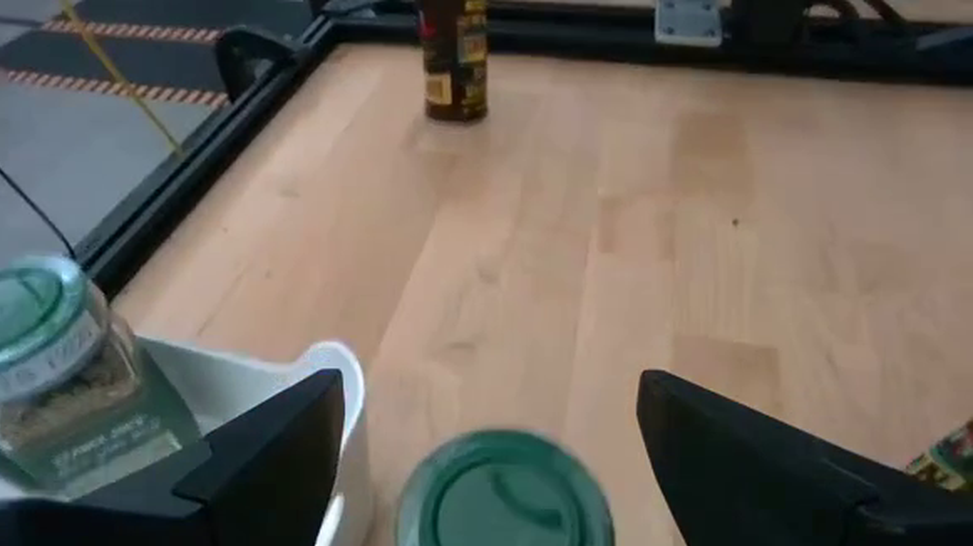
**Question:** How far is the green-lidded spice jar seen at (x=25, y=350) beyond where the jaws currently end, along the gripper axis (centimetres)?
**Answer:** 3 centimetres

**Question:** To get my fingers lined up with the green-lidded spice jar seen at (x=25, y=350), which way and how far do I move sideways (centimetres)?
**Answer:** left: 12 centimetres

